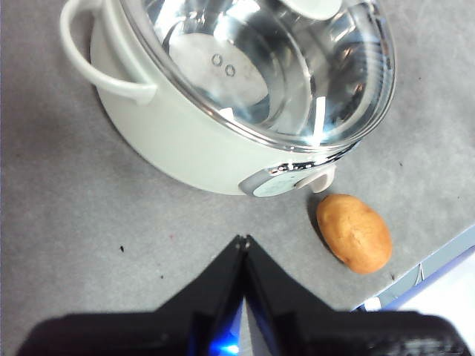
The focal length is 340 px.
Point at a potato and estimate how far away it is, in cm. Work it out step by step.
Location: (355, 233)
Endpoints: (322, 200), (385, 263)
Size in the image = sqrt((385 - 322)^2 + (263 - 200)^2) = 89 px
Actual size: about 9.3 cm
Distance from the camera = focal length * actual size / size in the image = 340 * 9.3 / 89 = 35.5 cm
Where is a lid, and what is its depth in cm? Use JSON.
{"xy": [299, 83], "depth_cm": 38.1}
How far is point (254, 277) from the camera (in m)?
0.095
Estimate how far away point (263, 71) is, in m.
0.398
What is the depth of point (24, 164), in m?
0.270
